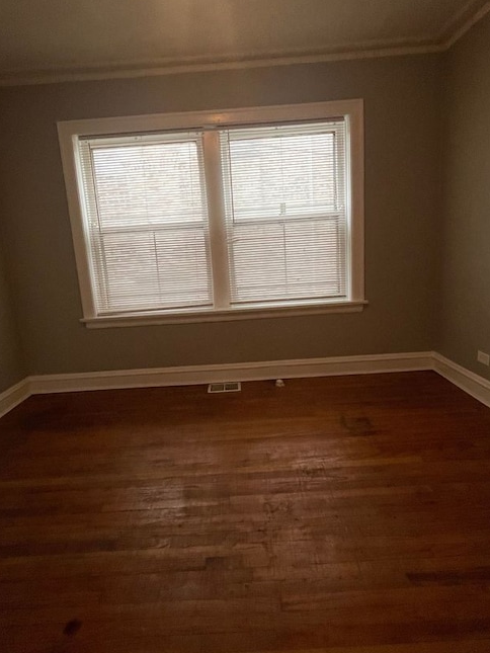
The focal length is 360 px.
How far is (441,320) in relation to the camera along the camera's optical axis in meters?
3.20

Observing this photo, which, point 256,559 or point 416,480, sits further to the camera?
point 416,480

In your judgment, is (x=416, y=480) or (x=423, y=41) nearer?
(x=416, y=480)

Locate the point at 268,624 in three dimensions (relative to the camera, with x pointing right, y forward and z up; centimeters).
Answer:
(8, 127, -99)

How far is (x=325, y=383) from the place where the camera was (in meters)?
3.16

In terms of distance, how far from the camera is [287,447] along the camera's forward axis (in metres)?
2.26

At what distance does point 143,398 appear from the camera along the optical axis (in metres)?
3.06

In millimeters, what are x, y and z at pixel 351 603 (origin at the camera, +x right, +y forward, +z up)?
(369, 1330, -965)

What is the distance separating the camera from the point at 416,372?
330 cm

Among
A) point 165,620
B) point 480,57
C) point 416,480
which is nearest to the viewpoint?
point 165,620

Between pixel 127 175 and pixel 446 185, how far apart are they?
2.63m

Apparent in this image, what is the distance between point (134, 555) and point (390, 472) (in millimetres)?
1343

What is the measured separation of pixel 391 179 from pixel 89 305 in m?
2.79

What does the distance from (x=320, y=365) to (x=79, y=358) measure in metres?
2.19

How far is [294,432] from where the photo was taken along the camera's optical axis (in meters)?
2.42

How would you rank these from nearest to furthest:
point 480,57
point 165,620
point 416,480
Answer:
point 165,620
point 416,480
point 480,57

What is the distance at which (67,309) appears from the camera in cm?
312

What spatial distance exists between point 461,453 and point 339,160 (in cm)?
230

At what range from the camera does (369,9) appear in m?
2.25

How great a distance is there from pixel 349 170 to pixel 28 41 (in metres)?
2.52

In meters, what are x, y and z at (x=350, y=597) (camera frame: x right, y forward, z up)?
(0.37, 1.35, -0.96)

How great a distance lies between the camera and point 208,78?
2730 millimetres

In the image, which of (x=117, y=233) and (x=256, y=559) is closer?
(x=256, y=559)
